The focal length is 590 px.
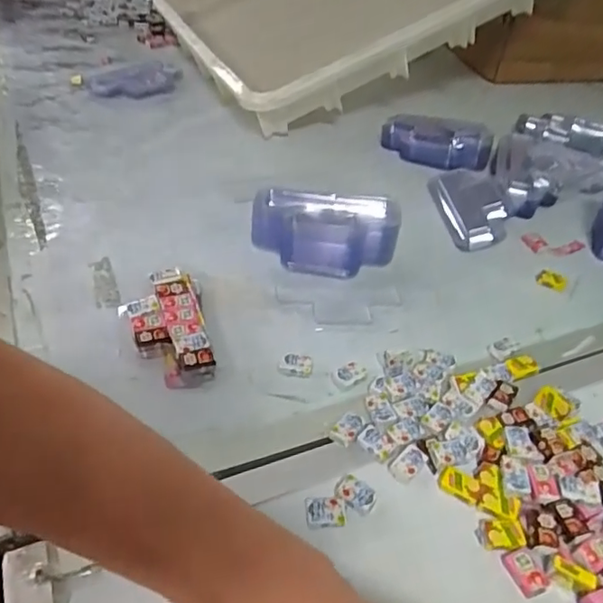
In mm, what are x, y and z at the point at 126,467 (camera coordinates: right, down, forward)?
(-72, 68, 241)

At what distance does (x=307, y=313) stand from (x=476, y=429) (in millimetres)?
180

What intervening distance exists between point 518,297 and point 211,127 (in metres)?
0.47

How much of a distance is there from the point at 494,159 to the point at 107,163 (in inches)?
19.28

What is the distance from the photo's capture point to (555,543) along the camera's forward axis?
1.211 ft

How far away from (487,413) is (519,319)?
13.2cm

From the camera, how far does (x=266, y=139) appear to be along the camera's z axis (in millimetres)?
788

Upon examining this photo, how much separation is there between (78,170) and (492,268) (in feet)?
1.61

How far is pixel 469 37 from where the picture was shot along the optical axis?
0.80 metres

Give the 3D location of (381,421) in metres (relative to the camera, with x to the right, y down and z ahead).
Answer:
(0.059, 0.089, 0.435)

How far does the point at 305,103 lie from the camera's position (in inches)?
29.78

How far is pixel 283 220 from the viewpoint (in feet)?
1.86

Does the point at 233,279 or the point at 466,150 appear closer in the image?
the point at 233,279

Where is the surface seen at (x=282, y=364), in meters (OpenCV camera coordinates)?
(-0.016, 0.051, 0.474)

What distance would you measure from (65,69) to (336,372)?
70.0cm

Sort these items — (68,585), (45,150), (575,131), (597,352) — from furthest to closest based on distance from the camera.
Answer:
1. (575,131)
2. (45,150)
3. (597,352)
4. (68,585)

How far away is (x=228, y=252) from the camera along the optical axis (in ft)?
1.92

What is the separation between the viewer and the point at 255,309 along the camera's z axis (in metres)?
0.53

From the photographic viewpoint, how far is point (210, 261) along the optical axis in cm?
57.6

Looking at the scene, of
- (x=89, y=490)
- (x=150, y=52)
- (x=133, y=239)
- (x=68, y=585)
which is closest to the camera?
(x=89, y=490)

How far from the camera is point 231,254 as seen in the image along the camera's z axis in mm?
582

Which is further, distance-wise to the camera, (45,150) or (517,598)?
(45,150)
